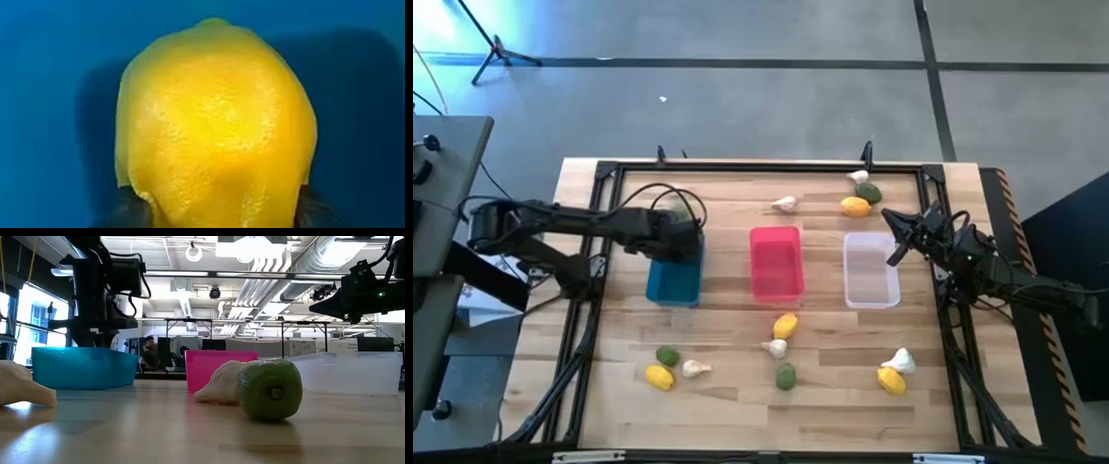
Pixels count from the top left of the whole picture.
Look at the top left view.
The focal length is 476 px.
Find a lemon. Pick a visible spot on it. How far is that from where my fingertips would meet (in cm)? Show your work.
Where the fingertips would meet: at (215, 212), depth ≈ 11.0 cm
Lemon: at (215, 168), depth ≈ 9.1 cm
Forward = object depth - fingertip depth = 9.1 - 11.0 = -1.9 cm
Right of the fingertips ≈ -0.2 cm
Down from the fingertips ≈ -1.2 cm
Total distance = √(forward² + right² + down²) = √((-1.9)² + (-0.2)² + (-1.2)²) = 2.3 cm
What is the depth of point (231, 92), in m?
0.094
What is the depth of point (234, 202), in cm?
9.1
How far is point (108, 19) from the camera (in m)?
0.146
